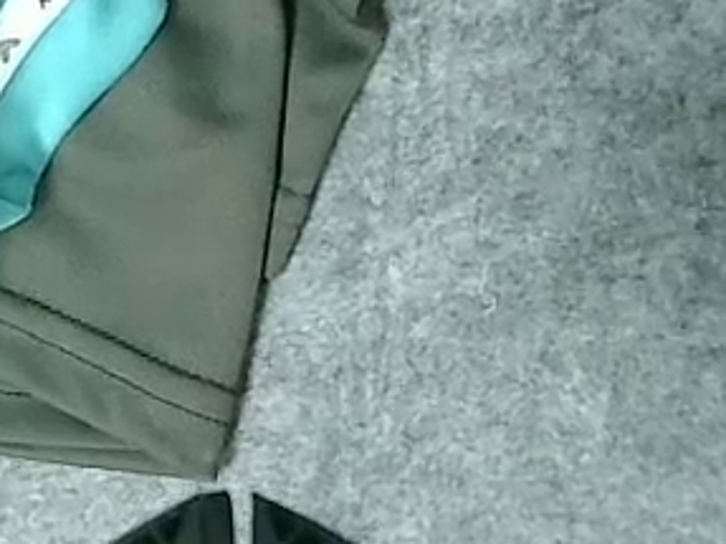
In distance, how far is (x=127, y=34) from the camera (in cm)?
22.4

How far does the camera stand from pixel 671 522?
22.1 centimetres

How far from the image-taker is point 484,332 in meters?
0.227

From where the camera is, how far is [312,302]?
233 millimetres

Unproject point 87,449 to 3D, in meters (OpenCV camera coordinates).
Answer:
(-0.058, 0.038, 0.238)

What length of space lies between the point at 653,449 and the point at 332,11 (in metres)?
0.105

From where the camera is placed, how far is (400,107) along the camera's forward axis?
9.02 inches

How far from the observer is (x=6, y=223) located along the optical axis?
8.99 inches

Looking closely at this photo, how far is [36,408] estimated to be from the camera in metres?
0.239

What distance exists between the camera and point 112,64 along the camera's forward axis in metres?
0.227

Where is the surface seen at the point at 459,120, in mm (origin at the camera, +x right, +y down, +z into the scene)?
(19, -30, 227)

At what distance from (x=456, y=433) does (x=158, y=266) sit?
2.73 inches

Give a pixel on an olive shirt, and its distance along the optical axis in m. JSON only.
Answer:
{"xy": [178, 178], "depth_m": 0.228}

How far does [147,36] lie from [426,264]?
0.233 ft

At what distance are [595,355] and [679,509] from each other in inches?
1.31
